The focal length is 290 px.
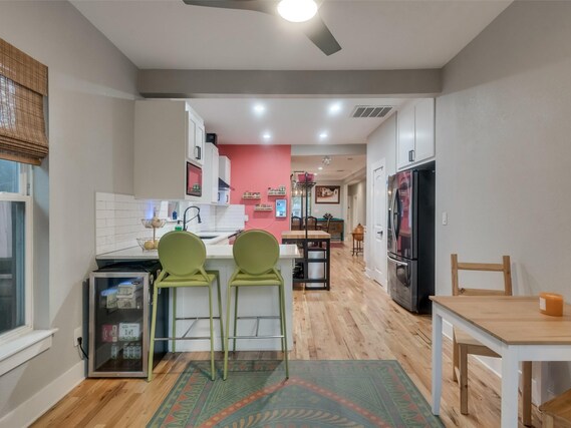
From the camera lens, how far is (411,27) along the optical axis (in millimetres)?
2281

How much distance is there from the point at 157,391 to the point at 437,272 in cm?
277

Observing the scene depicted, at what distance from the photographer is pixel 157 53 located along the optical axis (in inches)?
106

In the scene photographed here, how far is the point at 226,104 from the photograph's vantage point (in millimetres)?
3902

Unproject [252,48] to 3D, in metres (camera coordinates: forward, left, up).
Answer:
(2.59, 0.29, 1.47)

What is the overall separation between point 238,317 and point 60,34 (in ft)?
8.09

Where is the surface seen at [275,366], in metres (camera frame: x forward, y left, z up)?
(2.35, 0.08, -1.23)

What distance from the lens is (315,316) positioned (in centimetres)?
346

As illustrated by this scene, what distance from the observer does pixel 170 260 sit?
7.01 feet

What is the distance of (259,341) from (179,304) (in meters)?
0.80

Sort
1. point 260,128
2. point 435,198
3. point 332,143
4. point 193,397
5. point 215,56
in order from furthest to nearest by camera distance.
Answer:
1. point 332,143
2. point 260,128
3. point 435,198
4. point 215,56
5. point 193,397

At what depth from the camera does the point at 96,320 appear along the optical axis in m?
2.21

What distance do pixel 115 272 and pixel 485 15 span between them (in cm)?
335

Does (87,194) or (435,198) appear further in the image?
(435,198)

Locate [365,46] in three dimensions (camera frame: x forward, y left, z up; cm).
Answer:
(255, -70, 147)

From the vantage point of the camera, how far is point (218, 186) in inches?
201

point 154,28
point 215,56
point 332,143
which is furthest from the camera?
point 332,143

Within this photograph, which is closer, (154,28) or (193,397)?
(193,397)

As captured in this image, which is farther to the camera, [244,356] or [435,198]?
[435,198]

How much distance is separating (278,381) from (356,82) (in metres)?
2.82

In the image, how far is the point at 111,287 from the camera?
7.62 feet

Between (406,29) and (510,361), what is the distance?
236cm

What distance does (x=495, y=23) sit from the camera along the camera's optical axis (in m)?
2.18
